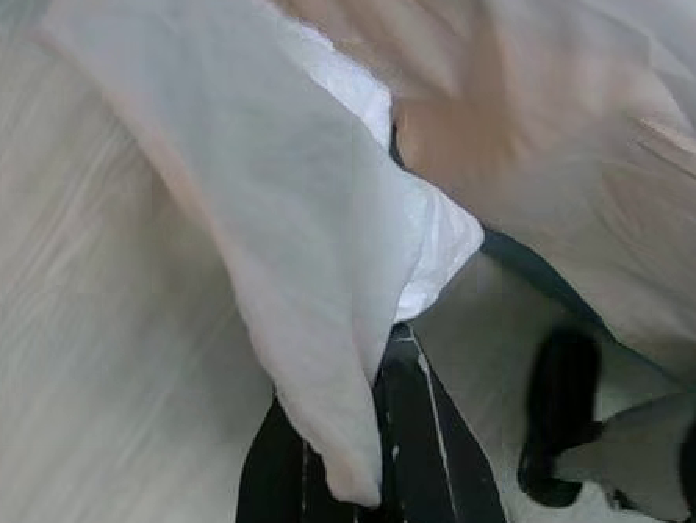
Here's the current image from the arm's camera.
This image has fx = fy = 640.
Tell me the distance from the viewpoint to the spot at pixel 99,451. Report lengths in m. Approximately 0.643 meters.
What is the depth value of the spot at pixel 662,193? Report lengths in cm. The spot at pixel 662,193 sits about 29.9 centimeters away.
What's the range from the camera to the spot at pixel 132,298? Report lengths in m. 0.636 meters or so.
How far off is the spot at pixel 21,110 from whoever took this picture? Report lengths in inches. 24.0 inches or so.
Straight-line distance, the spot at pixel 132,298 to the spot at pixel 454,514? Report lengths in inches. ~24.3 inches
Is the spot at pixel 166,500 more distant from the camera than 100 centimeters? no
